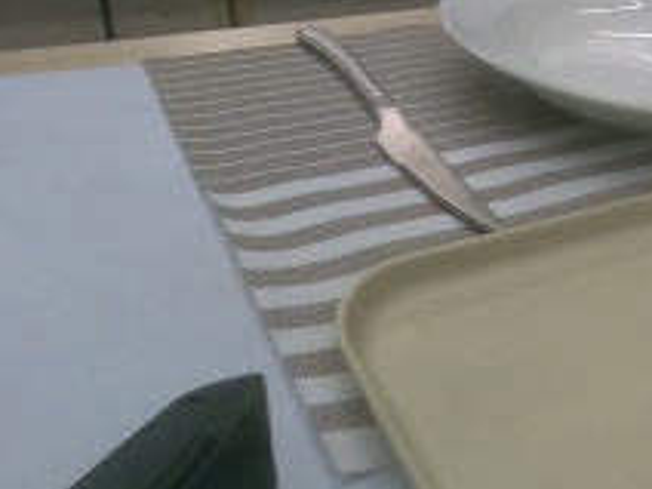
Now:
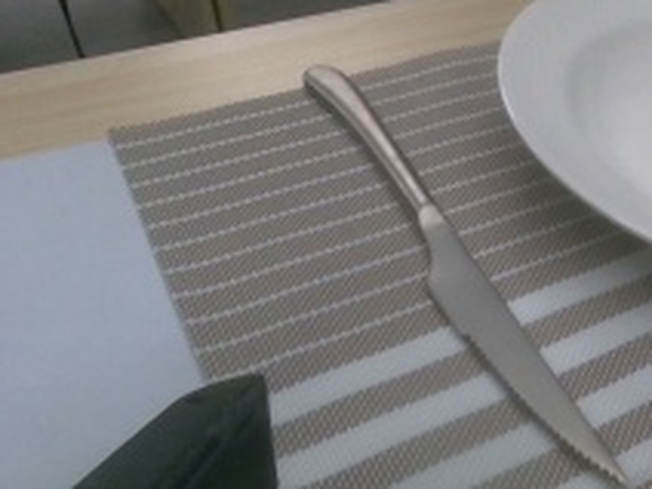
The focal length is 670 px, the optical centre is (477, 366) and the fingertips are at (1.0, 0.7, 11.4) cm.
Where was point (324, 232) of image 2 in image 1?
[303, 114]
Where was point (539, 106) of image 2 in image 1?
[473, 22]
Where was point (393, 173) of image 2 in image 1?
[360, 83]
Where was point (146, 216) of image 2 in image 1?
[165, 102]
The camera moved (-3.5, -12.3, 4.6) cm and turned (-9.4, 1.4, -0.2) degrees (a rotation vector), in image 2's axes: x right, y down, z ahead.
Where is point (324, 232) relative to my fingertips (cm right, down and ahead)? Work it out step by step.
In image 1: (303, 114)
Lens distortion: small
Corrected for the turn = (303, 114) rotated by (9.4, -1.4, 0.2) degrees = (272, -24)
Parallax in y = -24 - 232 = -256 px
Pixels from centre = -24 - 366 = -390 px
Depth = (focal length × move down - pixels from centre × move ahead) / parallax = (670 × (-12.3) - (-390) × 4.6) / (-256) = (-8241 - (-1794)) / (-256) = -6447 / (-256) = 25.2 cm
Right of the camera = (x - centre x) × depth / focal length = (324 - 477) × 25.2 / 670 = -5.8 cm
Down from the camera = (y - centre y) × depth / focal length = (232 - 366) × 25.2 / 670 = -5.0 cm
Offset = (right, down, depth) - fingertips = (-5.8, -5.0, 25.2) - (1.0, 0.7, 11.4) = (-6.8, -5.7, 13.8) cm
Would the fingertips close on that exact spot? no
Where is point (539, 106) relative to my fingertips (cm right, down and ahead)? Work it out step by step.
In image 1: (473, 22)
Lens distortion: small
Corrected for the turn = (473, 22) rotated by (9.4, -1.4, 0.2) degrees = (457, -131)
Parallax in y = -131 - 106 = -237 px
Pixels from centre = -131 - 366 = -497 px
Depth = (focal length × move down - pixels from centre × move ahead) / parallax = (670 × (-12.3) - (-497) × 4.6) / (-237) = (-8241 - (-2286.2)) / (-237) = -5954.8 / (-237) = 25.1 cm
Right of the camera = (x - centre x) × depth / focal length = (539 - 477) × 25.1 / 670 = 2.3 cm
Down from the camera = (y - centre y) × depth / focal length = (106 - 366) × 25.1 / 670 = -9.7 cm
Offset = (right, down, depth) - fingertips = (2.3, -9.7, 25.1) - (1.0, 0.7, 11.4) = (1.3, -10.4, 13.7) cm
Would the fingertips close on that exact spot? no
